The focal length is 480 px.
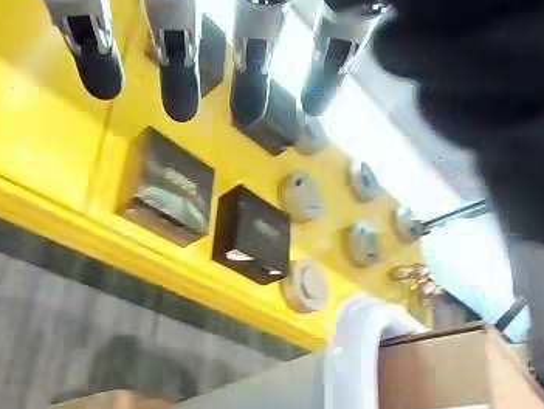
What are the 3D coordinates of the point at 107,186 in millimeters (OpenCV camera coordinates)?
(-185, -20, 537)

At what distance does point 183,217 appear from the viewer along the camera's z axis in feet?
1.836

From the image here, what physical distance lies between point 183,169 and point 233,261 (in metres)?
0.133

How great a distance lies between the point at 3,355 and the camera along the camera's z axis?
542 mm

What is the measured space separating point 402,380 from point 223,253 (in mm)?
350

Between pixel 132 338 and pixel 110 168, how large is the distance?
0.909ft

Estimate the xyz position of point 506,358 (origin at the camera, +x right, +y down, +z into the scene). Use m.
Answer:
(0.147, 0.098, 0.305)

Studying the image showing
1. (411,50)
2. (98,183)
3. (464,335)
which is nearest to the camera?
(411,50)

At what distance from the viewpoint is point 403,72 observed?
0.093 metres

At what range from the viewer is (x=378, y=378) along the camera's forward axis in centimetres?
31.1

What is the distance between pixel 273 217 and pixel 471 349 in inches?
16.99

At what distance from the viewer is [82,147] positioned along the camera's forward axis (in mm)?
535

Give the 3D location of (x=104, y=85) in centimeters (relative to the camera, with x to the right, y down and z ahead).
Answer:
(-6.2, -4.3, 18.1)

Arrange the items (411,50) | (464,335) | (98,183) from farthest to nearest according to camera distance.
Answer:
1. (98,183)
2. (464,335)
3. (411,50)

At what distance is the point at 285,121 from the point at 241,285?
1.021 ft

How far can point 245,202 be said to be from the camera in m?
0.672

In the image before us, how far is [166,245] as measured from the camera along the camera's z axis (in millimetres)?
569

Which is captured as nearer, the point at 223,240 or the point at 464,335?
the point at 464,335

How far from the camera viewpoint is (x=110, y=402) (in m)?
0.526

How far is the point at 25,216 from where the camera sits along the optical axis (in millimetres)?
477

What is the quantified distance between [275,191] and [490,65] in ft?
2.289

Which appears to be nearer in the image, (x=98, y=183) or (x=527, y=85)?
(x=527, y=85)
